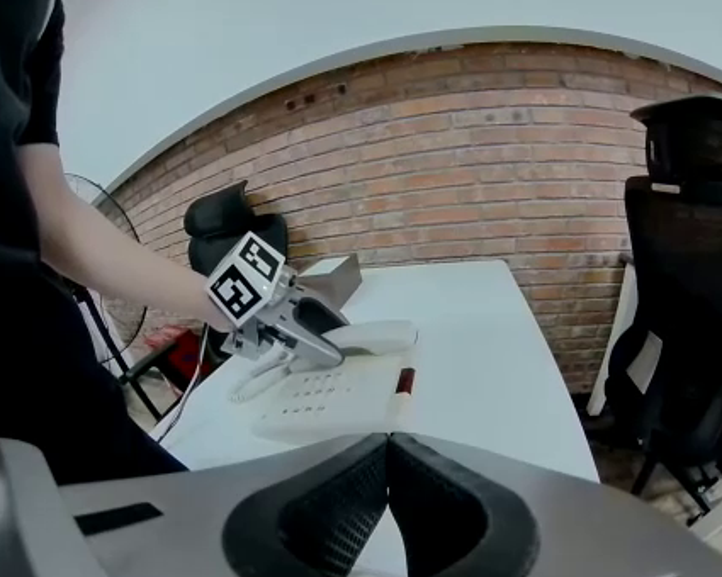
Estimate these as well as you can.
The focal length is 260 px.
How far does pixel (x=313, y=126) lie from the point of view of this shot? 84 centimetres.
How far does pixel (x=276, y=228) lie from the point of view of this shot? 91 centimetres.
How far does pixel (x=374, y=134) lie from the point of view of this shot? 80 centimetres.
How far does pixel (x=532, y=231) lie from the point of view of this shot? 75 centimetres.
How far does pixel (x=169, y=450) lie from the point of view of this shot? 30 centimetres.
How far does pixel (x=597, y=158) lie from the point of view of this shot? 59 centimetres.
